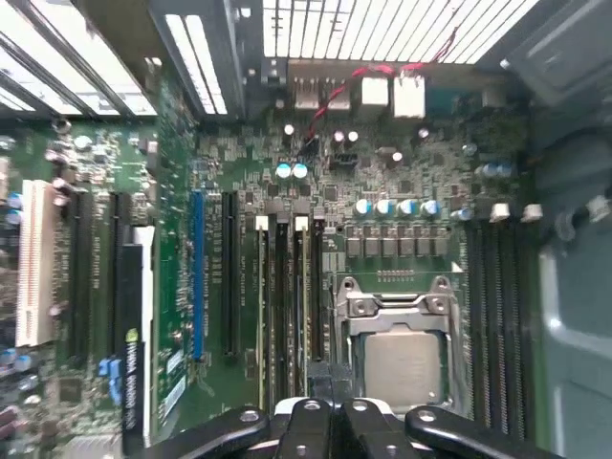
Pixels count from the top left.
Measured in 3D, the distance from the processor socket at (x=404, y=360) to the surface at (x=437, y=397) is 3 cm.
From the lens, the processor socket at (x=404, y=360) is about 21 cm away.
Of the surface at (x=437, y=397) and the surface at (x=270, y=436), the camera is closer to the surface at (x=270, y=436).
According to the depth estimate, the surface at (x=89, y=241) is 21 cm from the camera.
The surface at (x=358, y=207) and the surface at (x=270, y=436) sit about 14 cm from each other.
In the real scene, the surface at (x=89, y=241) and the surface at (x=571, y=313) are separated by 27 cm, point to point.
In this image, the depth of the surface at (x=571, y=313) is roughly 21 cm.
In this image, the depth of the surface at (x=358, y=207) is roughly 22 cm.
